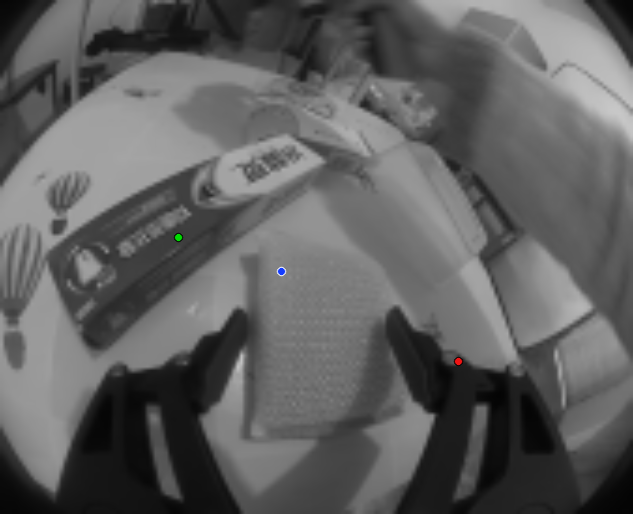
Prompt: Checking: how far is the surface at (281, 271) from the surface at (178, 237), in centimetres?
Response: It's about 5.2 cm.

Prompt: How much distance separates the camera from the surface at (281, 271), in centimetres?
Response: I'd estimate 11.6 cm.

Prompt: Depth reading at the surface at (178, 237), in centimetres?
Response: 9.9 cm.

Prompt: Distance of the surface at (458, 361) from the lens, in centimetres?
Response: About 7.0 cm.

